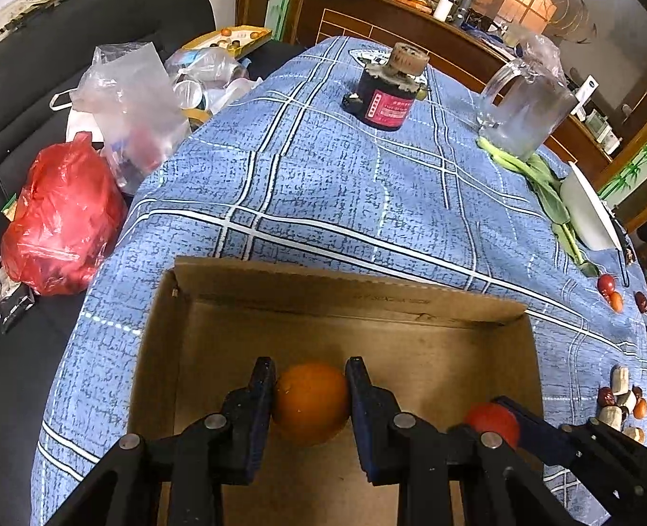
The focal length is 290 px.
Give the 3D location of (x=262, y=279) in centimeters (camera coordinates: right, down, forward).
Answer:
(-2.5, 0.7, 11.8)

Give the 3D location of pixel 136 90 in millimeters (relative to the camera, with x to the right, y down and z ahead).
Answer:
(-309, -304, 353)

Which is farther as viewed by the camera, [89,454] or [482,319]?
[482,319]

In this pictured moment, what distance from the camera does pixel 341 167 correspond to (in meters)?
0.21

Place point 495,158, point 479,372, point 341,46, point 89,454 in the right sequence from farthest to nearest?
point 341,46 → point 495,158 → point 479,372 → point 89,454

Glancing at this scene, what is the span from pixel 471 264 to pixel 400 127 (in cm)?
16.9

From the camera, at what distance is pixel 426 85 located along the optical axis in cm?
36.0

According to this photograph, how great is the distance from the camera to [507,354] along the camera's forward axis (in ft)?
0.52

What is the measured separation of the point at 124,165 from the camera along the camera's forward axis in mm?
421

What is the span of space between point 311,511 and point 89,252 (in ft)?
1.55

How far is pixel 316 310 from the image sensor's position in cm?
14.4

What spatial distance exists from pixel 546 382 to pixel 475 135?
30.6 centimetres

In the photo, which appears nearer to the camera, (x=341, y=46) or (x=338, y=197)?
(x=338, y=197)

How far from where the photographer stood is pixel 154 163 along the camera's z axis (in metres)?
0.46

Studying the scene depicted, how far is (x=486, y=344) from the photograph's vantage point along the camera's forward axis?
0.17 meters

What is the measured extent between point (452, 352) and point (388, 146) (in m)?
0.18

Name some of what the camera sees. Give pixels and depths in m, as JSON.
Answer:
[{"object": "orange", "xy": [310, 409], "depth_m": 0.093}, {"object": "red tomato", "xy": [491, 420], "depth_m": 0.104}, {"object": "jar", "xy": [389, 95], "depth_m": 0.230}, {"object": "open cardboard box", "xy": [349, 285], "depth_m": 0.125}, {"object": "blue-clothed counter", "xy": [335, 184], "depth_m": 0.174}]

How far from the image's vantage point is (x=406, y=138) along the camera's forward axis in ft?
0.88
